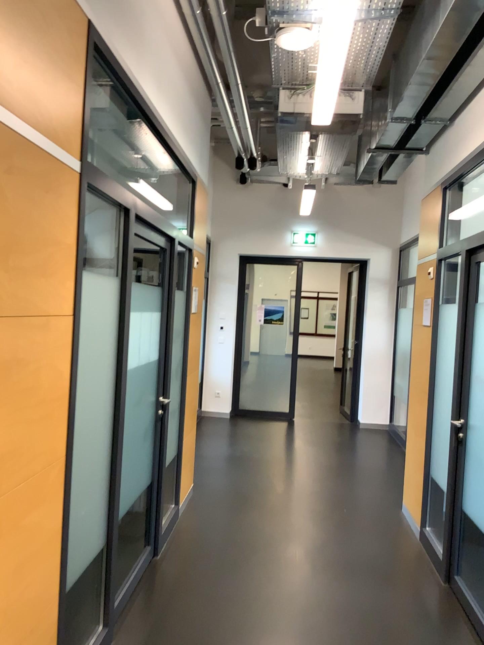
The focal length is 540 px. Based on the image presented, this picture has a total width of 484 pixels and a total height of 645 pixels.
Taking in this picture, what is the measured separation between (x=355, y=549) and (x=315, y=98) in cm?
294

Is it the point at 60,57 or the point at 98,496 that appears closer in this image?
the point at 60,57

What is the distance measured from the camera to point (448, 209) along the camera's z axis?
3.68 m

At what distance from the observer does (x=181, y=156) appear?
3498mm

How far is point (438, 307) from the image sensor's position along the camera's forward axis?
3854 mm

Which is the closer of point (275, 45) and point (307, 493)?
point (275, 45)

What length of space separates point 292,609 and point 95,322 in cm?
194

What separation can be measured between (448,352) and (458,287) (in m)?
0.49

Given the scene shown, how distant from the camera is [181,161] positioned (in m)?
3.57

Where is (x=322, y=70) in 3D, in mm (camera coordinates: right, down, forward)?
(411, -1234, 2707)

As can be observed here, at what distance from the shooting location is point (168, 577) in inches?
126

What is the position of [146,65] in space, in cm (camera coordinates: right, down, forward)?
(-47, -124, 266)

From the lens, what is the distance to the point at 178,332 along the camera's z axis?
3986 mm

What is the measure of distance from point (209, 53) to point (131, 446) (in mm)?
2771

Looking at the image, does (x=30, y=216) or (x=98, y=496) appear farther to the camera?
(x=98, y=496)

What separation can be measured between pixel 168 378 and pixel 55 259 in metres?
2.33

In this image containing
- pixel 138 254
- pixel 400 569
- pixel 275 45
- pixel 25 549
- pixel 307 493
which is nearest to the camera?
pixel 25 549

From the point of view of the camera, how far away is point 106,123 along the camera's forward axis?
4492mm

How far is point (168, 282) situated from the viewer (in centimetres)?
392

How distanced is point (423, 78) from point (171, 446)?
297 centimetres

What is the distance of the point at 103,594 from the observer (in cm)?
271

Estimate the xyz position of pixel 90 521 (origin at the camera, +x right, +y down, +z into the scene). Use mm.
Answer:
(-628, 861, 2244)

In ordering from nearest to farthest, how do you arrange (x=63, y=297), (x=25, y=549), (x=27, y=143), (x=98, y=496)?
(x=27, y=143) < (x=25, y=549) < (x=63, y=297) < (x=98, y=496)
